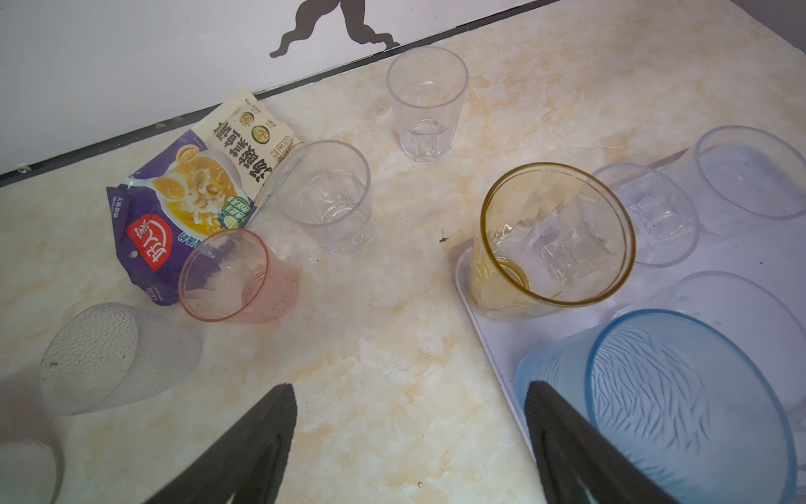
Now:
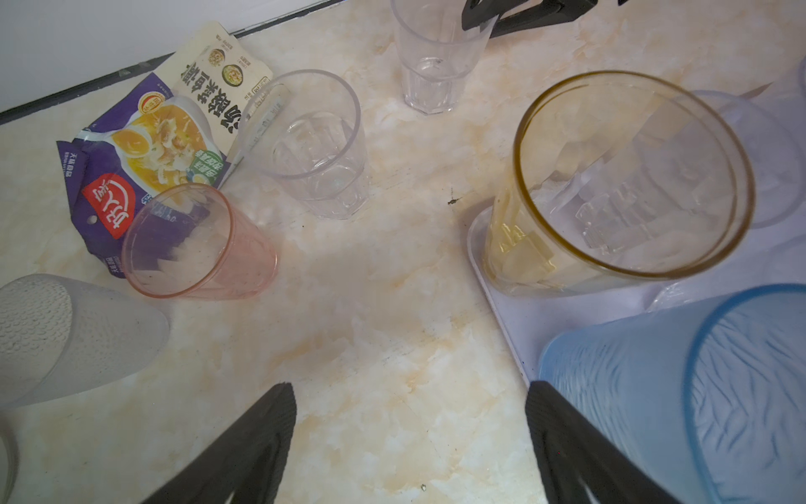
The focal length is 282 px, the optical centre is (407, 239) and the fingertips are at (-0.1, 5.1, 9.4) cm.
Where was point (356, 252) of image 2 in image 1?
[362, 282]
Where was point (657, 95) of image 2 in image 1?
[577, 178]
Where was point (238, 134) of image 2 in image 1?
[264, 183]
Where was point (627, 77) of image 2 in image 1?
[558, 166]
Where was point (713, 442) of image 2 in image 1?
[641, 431]
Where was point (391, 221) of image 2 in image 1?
[392, 257]
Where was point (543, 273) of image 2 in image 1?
[506, 301]
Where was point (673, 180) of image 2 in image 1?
[597, 233]
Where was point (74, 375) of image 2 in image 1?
[132, 390]
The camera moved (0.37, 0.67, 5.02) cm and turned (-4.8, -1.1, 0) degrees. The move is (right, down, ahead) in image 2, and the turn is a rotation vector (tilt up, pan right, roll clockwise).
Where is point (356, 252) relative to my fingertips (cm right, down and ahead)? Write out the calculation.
Match in image 1: (362, 282)
Lens distortion: small
Corrected for the turn = (362, 282) rotated by (4.8, 1.1, 0) degrees = (368, 258)
Shift in x = 368 - 356 = 12 px
Pixels from centre = 368 - 407 = -39 px
Depth = (focal length · move right - pixels from centre · move ahead) / shift = (282 · 0.37 - (-39) · 5.02) / 12 = (104.34 - (-195.78)) / 12 = 300.12 / 12 = 25.0 cm
Right of the camera ≈ -4.5 cm
Down from the camera ≈ 1.0 cm
From the fingertips = (right, down, depth) - fingertips = (-4.5, 1.0, 25.0) - (-0.1, 5.1, 9.4) = (-4.4, -4.1, 15.6) cm
If I closed now, would that point be between the fingertips? no
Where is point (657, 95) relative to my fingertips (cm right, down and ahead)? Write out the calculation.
Match in image 1: (577, 178)
Lens distortion: small
Corrected for the turn = (577, 178) rotated by (4.8, 1.1, 0) degrees = (588, 152)
Shift in x = 588 - 657 = -69 px
Pixels from centre = 588 - 407 = 181 px
Depth = (focal length · move right - pixels from centre · move ahead) / shift = (282 · 0.37 - 181 · 5.02) / (-69) = (104.34 - 908.62) / (-69) = -804.28 / (-69) = 11.7 cm
Right of the camera ≈ 10.4 cm
Down from the camera ≈ -5.6 cm
From the fingertips = (right, down, depth) - fingertips = (10.4, -5.6, 11.7) - (-0.1, 5.1, 9.4) = (10.5, -10.7, 2.3) cm
If I closed now, would that point be between the fingertips? no
